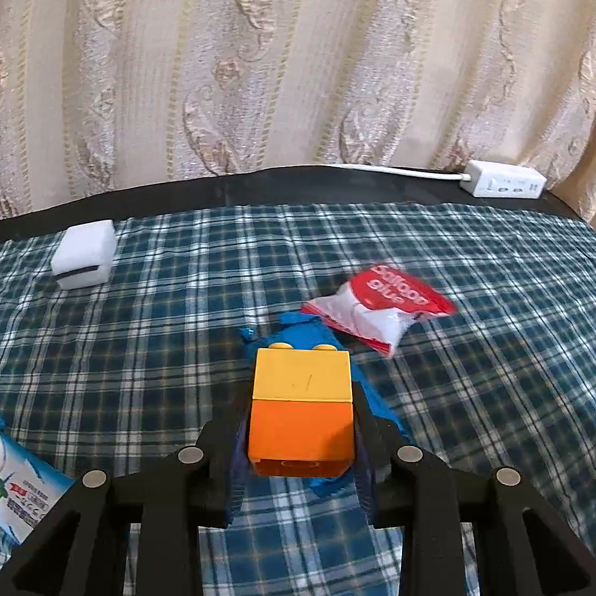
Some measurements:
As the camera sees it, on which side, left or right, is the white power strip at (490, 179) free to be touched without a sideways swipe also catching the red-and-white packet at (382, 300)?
right
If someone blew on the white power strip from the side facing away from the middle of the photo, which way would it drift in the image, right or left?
left
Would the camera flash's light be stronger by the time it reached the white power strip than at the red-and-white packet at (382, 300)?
no
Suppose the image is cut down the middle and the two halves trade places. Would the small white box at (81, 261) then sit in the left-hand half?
no
